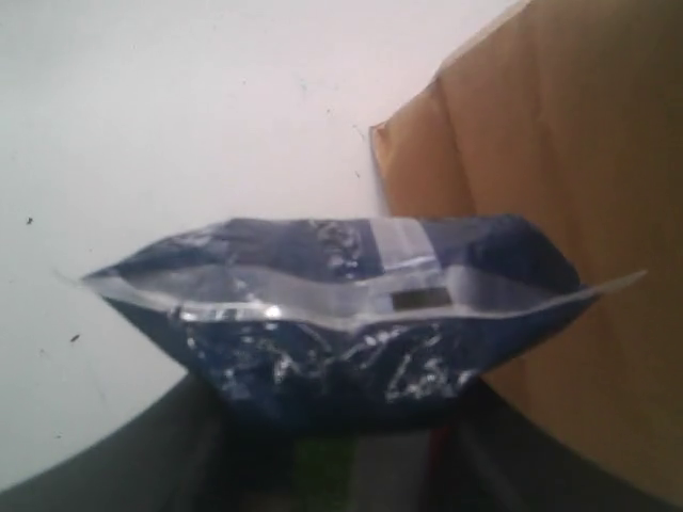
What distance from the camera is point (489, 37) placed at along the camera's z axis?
0.207m

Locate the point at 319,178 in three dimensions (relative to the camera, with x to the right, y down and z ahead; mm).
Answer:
(-12, -32, 305)

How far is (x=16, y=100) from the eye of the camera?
0.259 meters

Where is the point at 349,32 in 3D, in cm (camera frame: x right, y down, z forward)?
(0.6, -12.6, 33.1)

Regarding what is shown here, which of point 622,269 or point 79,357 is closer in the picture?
point 622,269

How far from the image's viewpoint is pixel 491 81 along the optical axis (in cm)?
20.8

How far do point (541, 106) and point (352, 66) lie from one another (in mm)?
165

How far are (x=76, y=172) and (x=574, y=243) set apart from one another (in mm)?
229

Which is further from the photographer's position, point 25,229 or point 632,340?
point 25,229

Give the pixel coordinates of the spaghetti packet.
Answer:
(352, 357)

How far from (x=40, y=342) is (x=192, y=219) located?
9.0cm

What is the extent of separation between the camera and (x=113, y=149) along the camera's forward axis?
0.886 ft

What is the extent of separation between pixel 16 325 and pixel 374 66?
0.242m

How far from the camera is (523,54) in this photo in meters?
0.189

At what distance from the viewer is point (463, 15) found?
366 mm

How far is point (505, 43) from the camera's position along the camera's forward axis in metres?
0.198

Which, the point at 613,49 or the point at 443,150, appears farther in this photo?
the point at 443,150

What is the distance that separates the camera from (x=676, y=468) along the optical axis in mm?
178
